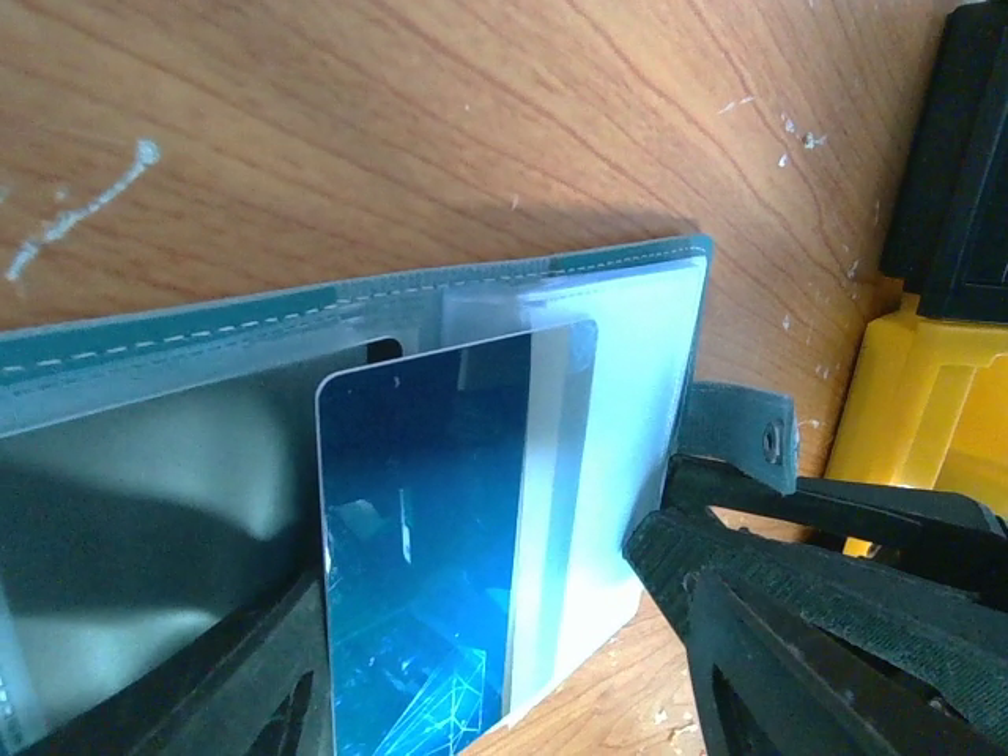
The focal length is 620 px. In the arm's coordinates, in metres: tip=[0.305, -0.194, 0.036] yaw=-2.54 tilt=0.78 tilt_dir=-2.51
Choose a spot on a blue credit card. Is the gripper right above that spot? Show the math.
Blue credit card: pixel (426, 520)
Spot straight below the gripper: (457, 568)
Offset right in the picture: about -0.005 m
Offset up in the picture: about 0.012 m
Picture right, in the arm's axes = (cos(yaw), sin(yaw)) = (cos(-2.54), sin(-2.54)) = (-0.824, -0.566)
Picture up, in the arm's axes = (-sin(yaw), cos(yaw)) = (0.566, -0.824)
Move = offset right * picture right + offset up * picture up = -0.005 * (-0.824, -0.566) + 0.012 * (0.566, -0.824) = (0.011, -0.007) m
Target = tip + move = (0.305, -0.194) + (0.011, -0.007) = (0.316, -0.201) m
Distance to move = sqrt(0.011^2 + (-0.007)^2) = 0.013 m
Lined up (within 0.02 m)? 0.013 < 0.02, so yes
